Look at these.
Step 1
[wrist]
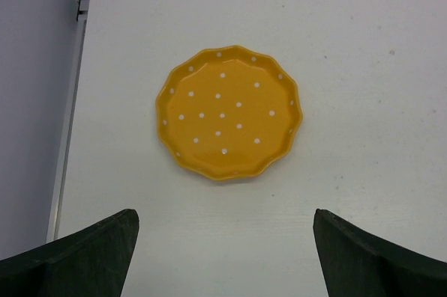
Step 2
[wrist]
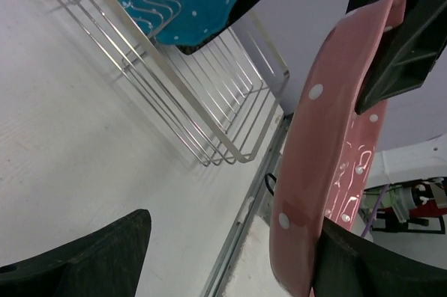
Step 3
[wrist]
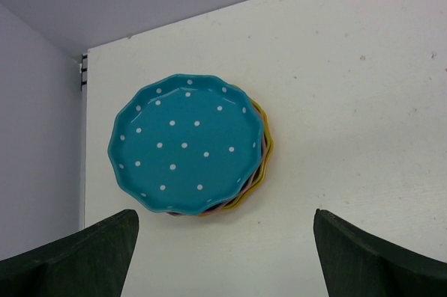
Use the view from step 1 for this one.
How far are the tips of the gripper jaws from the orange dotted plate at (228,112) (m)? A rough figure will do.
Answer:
0.27 metres
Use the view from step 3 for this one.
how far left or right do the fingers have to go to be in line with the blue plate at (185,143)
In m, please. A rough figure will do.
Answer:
0.06 metres left
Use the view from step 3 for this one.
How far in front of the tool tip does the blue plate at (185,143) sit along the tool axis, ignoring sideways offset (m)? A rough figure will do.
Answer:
0.20 metres
